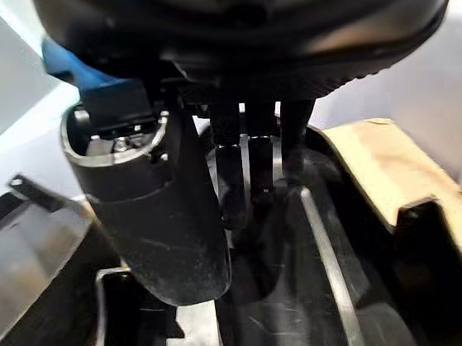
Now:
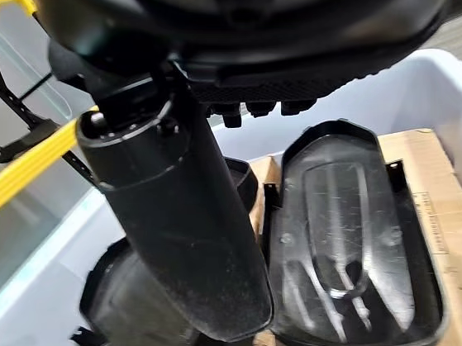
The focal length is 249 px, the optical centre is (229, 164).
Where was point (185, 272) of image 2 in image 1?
on the gripper
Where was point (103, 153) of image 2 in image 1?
on the gripper
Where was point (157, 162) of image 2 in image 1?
on the gripper
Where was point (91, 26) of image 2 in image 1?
on the gripper
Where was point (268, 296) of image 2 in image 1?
on the gripper
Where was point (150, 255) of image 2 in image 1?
on the gripper
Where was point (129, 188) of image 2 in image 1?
on the gripper
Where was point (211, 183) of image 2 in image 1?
on the gripper
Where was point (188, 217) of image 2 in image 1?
on the gripper
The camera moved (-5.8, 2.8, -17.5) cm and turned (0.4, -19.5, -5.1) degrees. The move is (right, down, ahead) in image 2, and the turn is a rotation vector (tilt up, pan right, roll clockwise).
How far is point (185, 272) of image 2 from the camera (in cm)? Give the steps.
Same point in image 1: it moves with the camera, so can't triangulate
Estimated depth ~ 7.7 cm
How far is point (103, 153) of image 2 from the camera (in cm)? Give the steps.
Same point in image 1: it moves with the camera, so can't triangulate
Estimated depth ~ 5.9 cm
